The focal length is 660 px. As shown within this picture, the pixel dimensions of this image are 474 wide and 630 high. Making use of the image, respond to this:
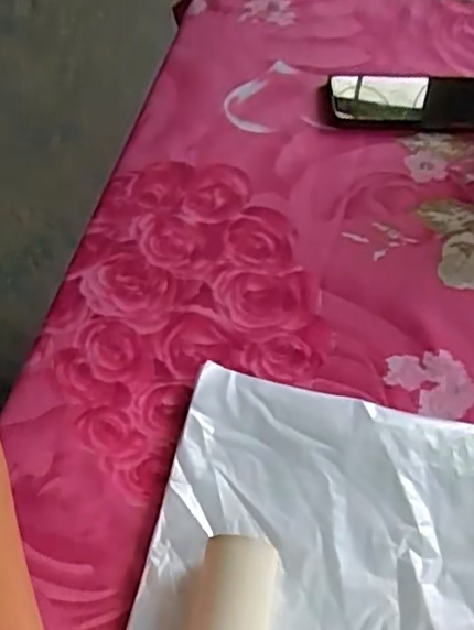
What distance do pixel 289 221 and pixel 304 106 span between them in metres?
0.157

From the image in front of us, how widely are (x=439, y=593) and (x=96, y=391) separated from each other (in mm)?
245

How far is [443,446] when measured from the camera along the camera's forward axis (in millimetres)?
421

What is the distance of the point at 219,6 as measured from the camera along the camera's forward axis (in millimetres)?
743

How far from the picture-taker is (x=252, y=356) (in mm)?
471

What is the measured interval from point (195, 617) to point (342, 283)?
0.275 m

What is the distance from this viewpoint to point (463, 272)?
0.528m

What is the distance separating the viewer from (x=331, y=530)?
385 millimetres

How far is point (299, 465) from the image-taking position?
41.0 cm

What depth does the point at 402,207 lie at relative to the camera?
566 millimetres

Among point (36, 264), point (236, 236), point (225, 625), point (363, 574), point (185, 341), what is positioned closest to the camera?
point (225, 625)

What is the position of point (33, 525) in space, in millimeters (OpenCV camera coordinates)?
(-123, 127, 380)

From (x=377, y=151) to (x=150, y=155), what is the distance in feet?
0.654

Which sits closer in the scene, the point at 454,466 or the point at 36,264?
the point at 454,466

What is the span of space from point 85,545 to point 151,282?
0.209 m

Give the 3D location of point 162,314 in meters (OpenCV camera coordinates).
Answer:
(-0.055, 0.000, 0.487)

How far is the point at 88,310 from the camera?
0.488 metres

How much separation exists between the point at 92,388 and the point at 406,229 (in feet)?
0.928

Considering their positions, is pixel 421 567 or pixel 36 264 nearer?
pixel 421 567

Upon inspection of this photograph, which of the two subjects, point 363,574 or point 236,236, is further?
point 236,236

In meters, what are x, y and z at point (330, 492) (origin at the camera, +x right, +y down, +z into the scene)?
(0.057, 0.109, 0.400)

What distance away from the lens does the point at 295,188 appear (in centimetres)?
56.5

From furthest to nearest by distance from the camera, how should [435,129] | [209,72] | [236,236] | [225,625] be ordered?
[209,72]
[435,129]
[236,236]
[225,625]
